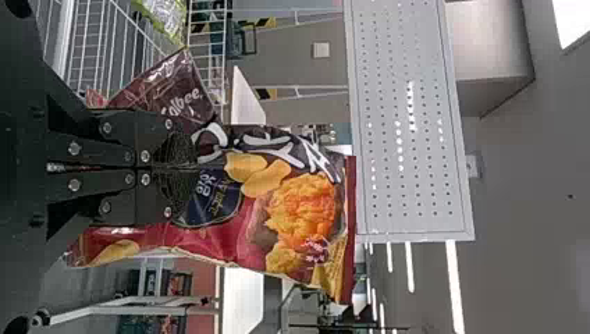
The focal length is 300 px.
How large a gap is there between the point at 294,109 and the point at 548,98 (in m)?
1.865

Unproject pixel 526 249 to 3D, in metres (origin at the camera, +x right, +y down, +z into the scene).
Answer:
(1.747, 0.647, 2.301)

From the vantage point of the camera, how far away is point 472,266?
3.132m

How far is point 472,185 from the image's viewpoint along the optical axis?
3.139 m

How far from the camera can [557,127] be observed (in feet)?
6.489

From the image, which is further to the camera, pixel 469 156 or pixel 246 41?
pixel 469 156

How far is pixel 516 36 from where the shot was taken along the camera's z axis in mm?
2246

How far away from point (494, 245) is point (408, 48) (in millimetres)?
2853

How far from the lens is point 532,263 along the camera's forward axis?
2.243 meters

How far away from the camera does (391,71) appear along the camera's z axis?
21.46 inches

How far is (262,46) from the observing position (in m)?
2.509

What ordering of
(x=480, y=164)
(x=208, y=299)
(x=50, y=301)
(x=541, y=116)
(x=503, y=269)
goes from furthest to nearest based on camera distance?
1. (x=480, y=164)
2. (x=503, y=269)
3. (x=541, y=116)
4. (x=208, y=299)
5. (x=50, y=301)

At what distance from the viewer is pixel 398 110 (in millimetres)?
531

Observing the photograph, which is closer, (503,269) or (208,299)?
(208,299)

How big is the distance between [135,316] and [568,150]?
2.757m

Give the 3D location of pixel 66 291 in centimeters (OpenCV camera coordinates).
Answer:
(-106.0, 57.2, 135.9)

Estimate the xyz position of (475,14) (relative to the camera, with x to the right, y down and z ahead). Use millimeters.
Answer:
(1362, -1173, 2322)

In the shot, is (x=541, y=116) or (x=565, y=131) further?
(x=541, y=116)

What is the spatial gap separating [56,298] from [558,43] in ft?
10.307

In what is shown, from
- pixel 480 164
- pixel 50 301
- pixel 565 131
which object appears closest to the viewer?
pixel 50 301

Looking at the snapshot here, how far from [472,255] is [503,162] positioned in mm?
1110

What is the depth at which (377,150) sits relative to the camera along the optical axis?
520 mm

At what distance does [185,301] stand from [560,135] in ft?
8.213
